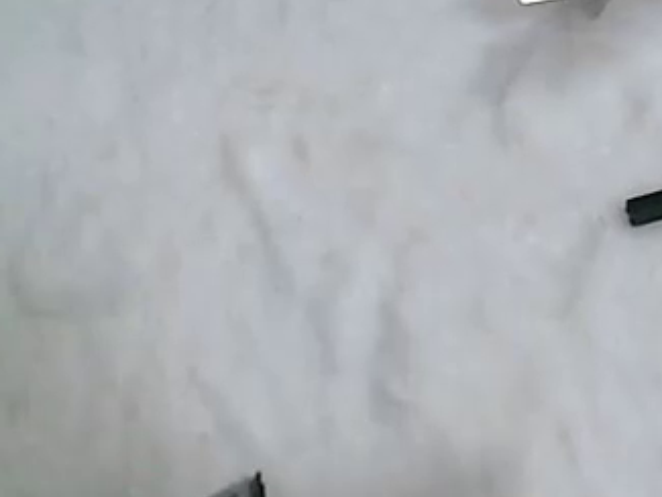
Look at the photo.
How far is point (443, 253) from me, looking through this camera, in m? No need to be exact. 0.16 m
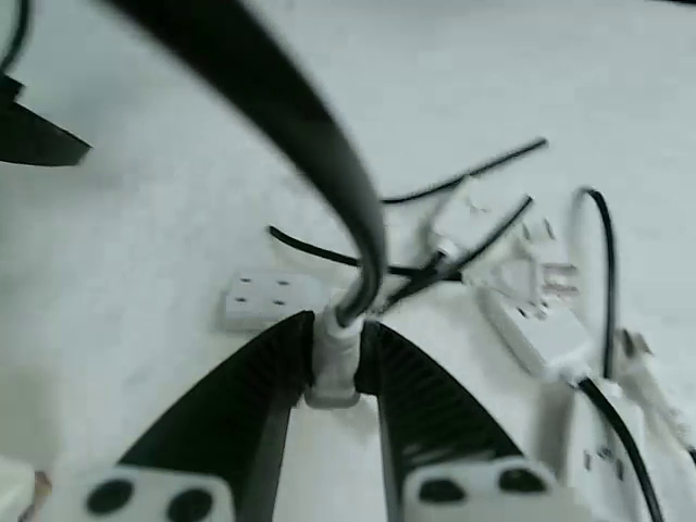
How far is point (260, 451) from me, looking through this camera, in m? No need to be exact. 0.09 m
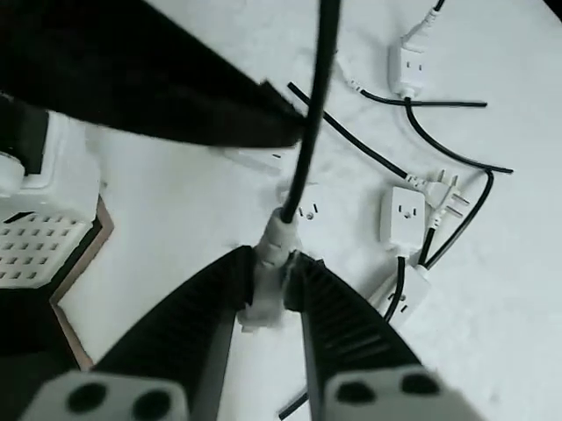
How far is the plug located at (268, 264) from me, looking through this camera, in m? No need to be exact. 0.13 m
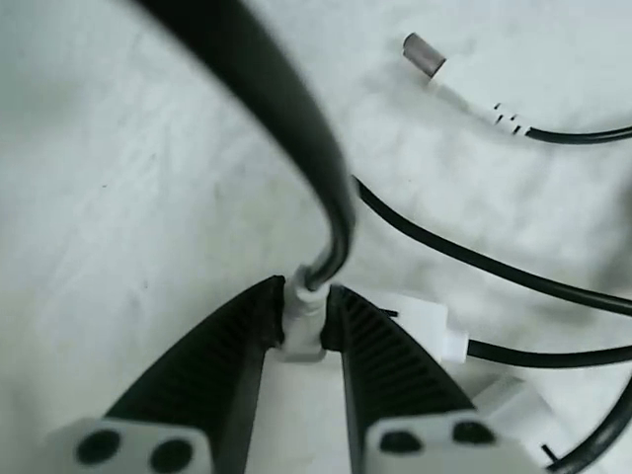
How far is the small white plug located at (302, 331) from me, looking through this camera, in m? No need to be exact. 0.13 m
